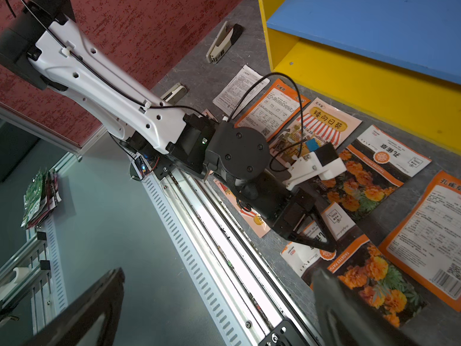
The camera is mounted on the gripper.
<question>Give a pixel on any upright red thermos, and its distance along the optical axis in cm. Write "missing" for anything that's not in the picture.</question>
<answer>missing</answer>
<question>Quick one: fingertip distance to the seed bag at (365, 274)? Write "missing" for anything that's not in the picture.</question>
<answer>30.3 centimetres.</answer>
